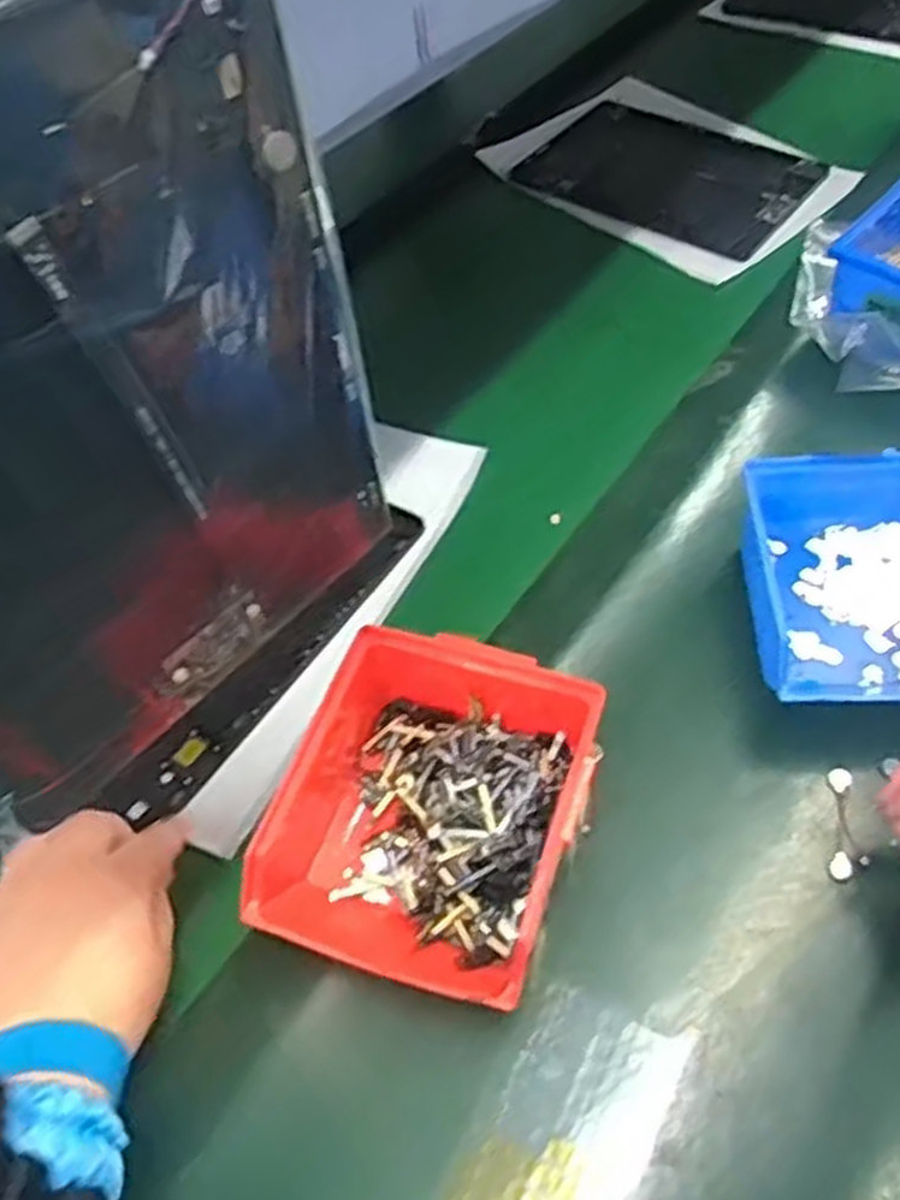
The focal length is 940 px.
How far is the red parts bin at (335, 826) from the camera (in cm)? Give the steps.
Opposite edges: (483, 642), (366, 972)
Real span ≈ 15.7 cm
Span in pixels = √((483 − 366)² + (972 − 642)²) = 350 px
Depth = focal length × real span / span in pixels = 940 × 15.7 / 350 = 42.2 cm
